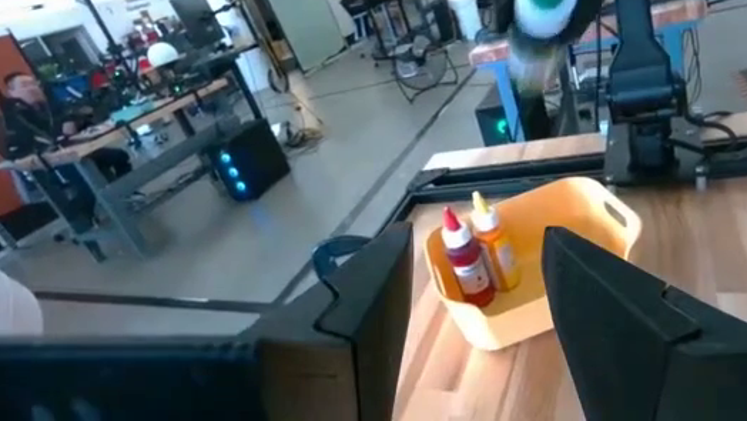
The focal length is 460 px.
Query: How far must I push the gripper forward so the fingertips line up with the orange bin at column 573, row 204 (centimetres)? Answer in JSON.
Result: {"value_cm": 39}
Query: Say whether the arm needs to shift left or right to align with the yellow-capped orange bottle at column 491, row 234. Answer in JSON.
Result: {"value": "right"}
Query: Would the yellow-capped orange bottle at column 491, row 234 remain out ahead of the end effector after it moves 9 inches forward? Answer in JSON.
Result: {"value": true}
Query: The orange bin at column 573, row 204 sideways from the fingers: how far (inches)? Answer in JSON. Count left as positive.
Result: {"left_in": -5}
